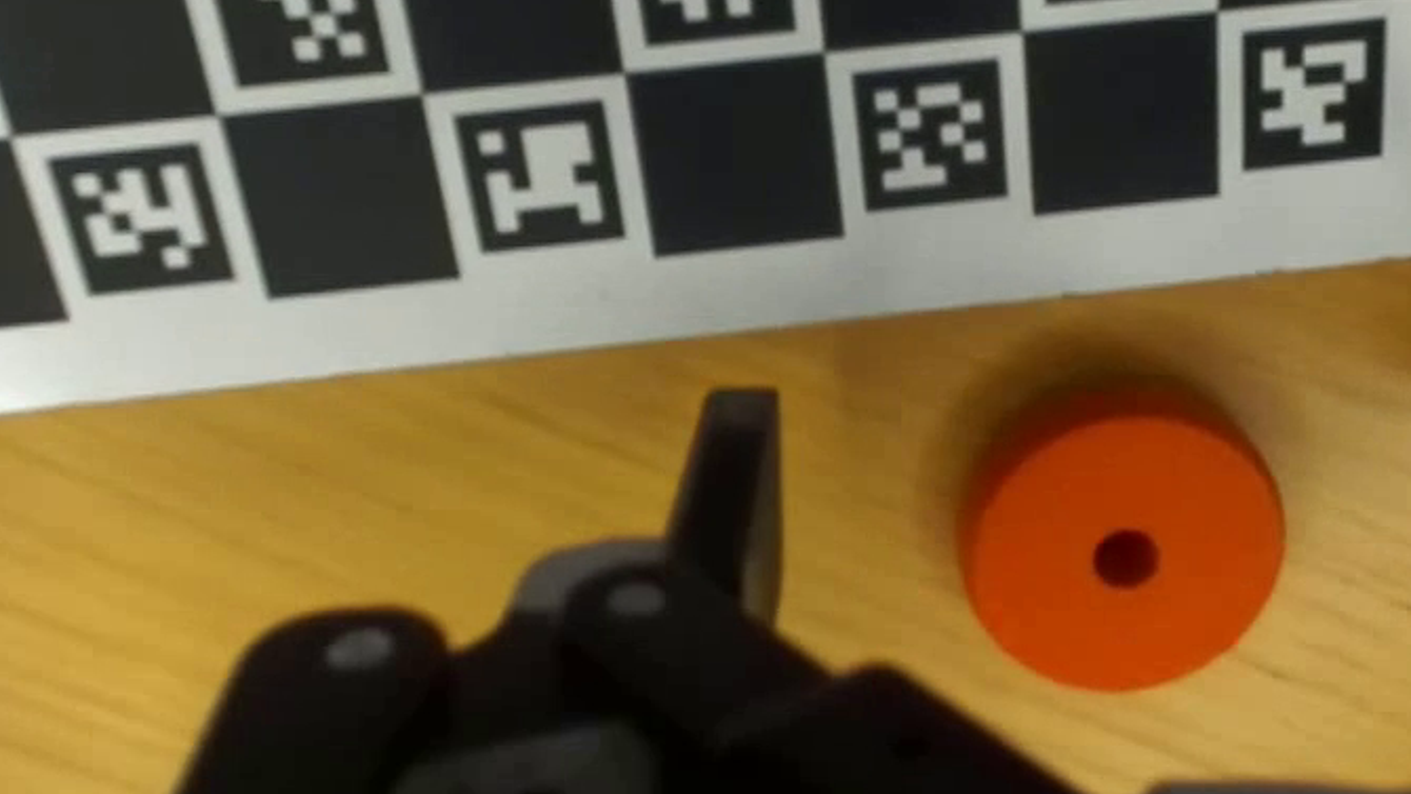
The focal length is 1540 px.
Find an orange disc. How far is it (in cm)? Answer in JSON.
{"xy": [1121, 531], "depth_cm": 17.8}
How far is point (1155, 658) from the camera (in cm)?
18.0
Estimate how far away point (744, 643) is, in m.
0.109
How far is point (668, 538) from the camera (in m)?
0.127
